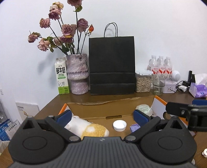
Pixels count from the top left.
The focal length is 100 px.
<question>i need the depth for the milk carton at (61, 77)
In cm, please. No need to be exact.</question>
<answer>The depth is 57 cm.</answer>
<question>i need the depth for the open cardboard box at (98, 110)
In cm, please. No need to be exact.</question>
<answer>The depth is 33 cm.</answer>
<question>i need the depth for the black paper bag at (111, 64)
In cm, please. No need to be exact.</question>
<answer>The depth is 52 cm.</answer>
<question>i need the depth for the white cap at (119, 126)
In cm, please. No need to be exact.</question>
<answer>The depth is 27 cm.</answer>
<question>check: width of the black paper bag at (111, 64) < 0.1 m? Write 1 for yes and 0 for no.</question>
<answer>0</answer>
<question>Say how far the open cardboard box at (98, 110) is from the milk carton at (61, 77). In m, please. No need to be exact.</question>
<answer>approx 0.37 m</answer>
